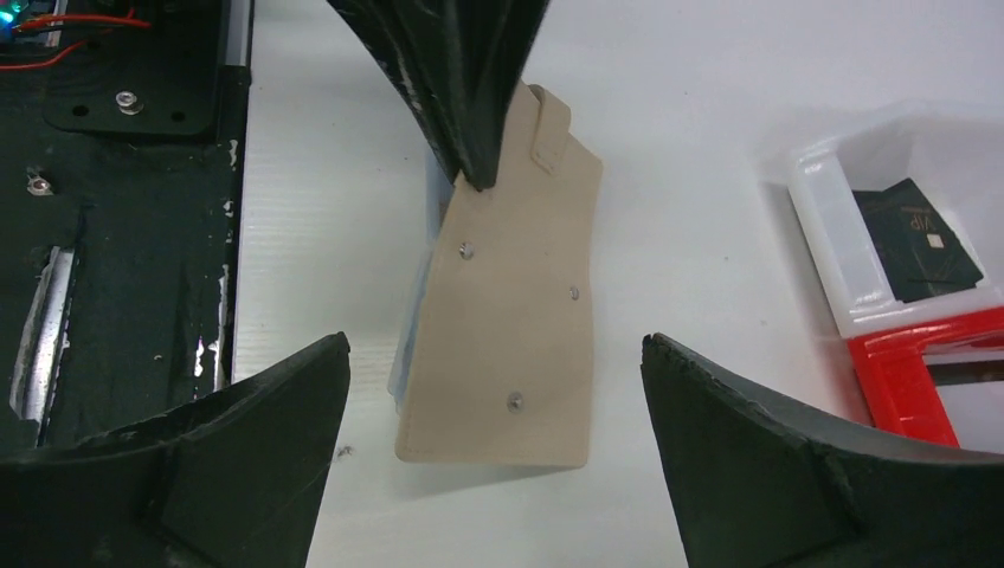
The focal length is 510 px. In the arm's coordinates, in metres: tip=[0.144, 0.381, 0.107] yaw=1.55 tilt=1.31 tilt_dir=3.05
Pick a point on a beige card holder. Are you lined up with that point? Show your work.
Beige card holder: at (496, 408)
Going straight down, the gripper lands at: (461, 381)
Error right in the image ≈ 0.017 m
Error up in the image ≈ -0.007 m
Image right, in the arm's axes = (cos(yaw), sin(yaw)) = (cos(1.55), sin(1.55)) = (0.021, 1.000)
Image up, in the arm's axes = (-sin(yaw), cos(yaw)) = (-1.000, 0.021)
Move = error right * image right + error up * image up = 0.017 * (0.021, 1.000) + (-0.007) * (-1.000, 0.021) = (0.007, 0.017) m
Goal = tip + move = (0.144, 0.381) + (0.007, 0.017) = (0.151, 0.398) m
Length of the move = sqrt(0.007^2 + 0.017^2) = 0.018 m
Lined up (within 0.02 m)? 0.018 < 0.02, so yes
